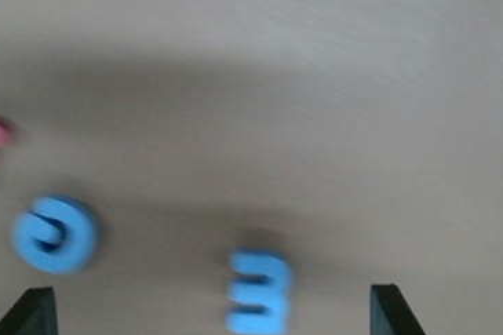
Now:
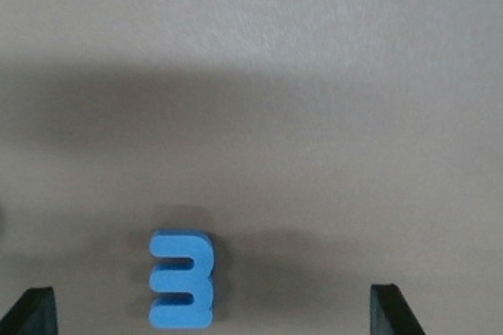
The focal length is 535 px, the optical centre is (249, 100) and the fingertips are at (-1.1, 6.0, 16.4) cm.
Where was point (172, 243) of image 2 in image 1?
[253, 261]
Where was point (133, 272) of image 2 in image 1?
[218, 283]
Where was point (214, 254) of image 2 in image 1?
[290, 274]
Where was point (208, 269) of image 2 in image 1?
[284, 287]
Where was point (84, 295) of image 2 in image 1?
[176, 303]
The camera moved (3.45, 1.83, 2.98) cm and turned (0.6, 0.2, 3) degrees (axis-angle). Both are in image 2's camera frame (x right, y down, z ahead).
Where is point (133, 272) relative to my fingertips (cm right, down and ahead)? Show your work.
In image 1: (218, 283)
Lens distortion: small
Corrected for the turn = (218, 283) rotated by (-0.6, -0.2, -3) degrees = (226, 291)
Parallax in x = 226 - 133 = 93 px
Pixels from centre = 226 - 249 = -23 px
Depth = (focal length · move right - pixels from centre · move ahead) / parallax = (535 · 3.45 - (-23) · 2.98) / 93 = (1845.75 - (-68.54)) / 93 = 1914.29 / 93 = 20.6 cm
Right of the camera = (x - centre x) · depth / focal length = (133 - 249) · 20.6 / 535 = -4.5 cm
Down from the camera = (y - centre y) · depth / focal length = (272 - 100) · 20.6 / 535 = 6.6 cm
Offset = (right, down, depth) - fingertips = (-4.5, 6.6, 20.6) - (-1.1, 6.0, 16.4) = (-3.4, 0.6, 4.2) cm
Would closing now pinch that exact spot? no
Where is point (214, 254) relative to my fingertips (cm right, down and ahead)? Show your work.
In image 1: (290, 274)
Lens distortion: small
Corrected for the turn = (290, 274) rotated by (-0.6, -0.2, -3) degrees = (297, 278)
Parallax in x = 297 - 214 = 83 px
Pixels from centre = 297 - 249 = 48 px
Depth = (focal length · move right - pixels from centre · move ahead) / parallax = (535 · 3.45 - 48 · 2.98) / 83 = (1845.75 - 143.04) / 83 = 1702.71 / 83 = 20.5 cm
Right of the camera = (x - centre x) · depth / focal length = (214 - 249) · 20.5 / 535 = -1.3 cm
Down from the camera = (y - centre y) · depth / focal length = (254 - 100) · 20.5 / 535 = 5.9 cm
Offset = (right, down, depth) - fingertips = (-1.3, 5.9, 20.5) - (-1.1, 6.0, 16.4) = (-0.2, -0.1, 4.1) cm
Would closing now pinch that exact spot? no
